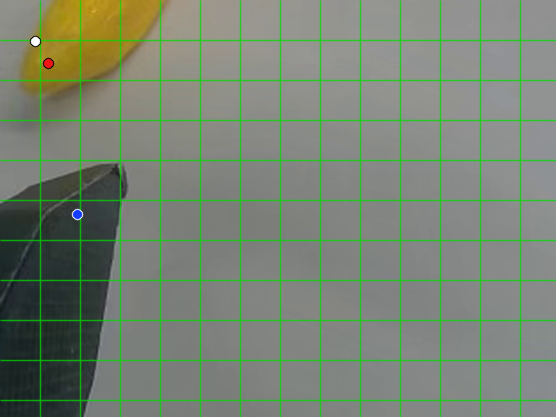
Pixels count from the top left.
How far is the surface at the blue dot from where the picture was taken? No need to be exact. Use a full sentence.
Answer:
The camera is separated from the surface at the blue dot by 3 inches.
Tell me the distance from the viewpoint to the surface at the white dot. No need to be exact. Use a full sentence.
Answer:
In this image, the depth of the surface at the white dot is roughly 8 inches.
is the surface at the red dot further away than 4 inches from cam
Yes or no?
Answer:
Yes.
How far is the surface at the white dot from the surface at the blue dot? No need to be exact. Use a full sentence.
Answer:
A straight line from the surface at the white dot to the surface at the blue dot would be 6 inches long.
